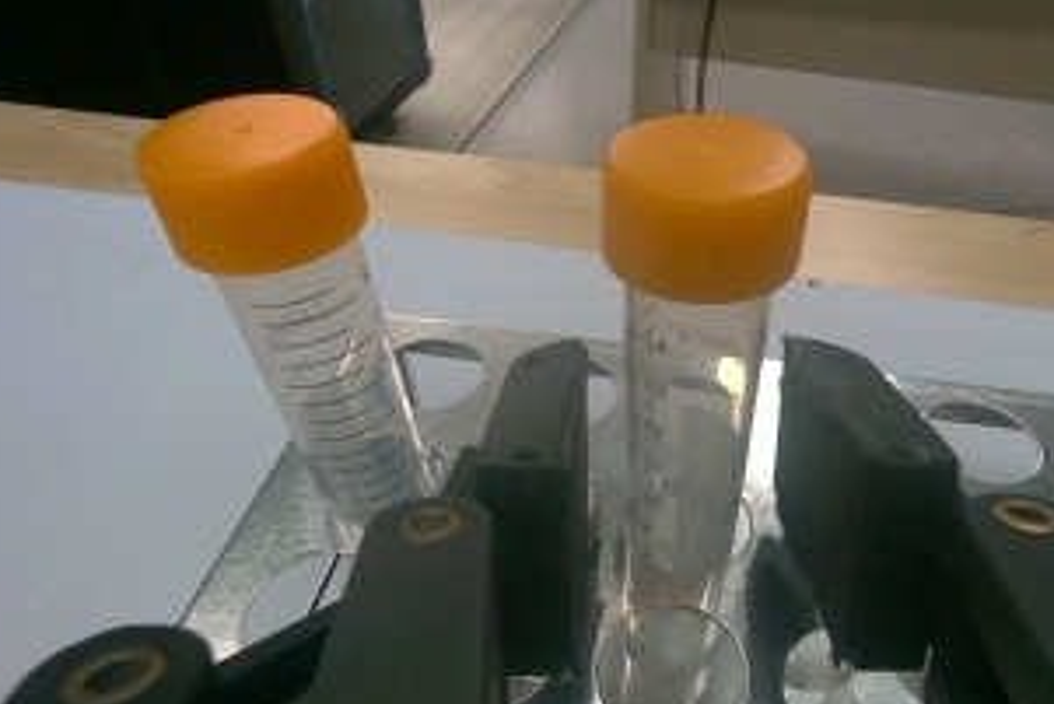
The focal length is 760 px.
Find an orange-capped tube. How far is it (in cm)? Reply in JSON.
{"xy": [705, 173], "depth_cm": 7.2}
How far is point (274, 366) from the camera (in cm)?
9.2
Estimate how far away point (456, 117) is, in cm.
190.8
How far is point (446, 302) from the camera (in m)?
0.264
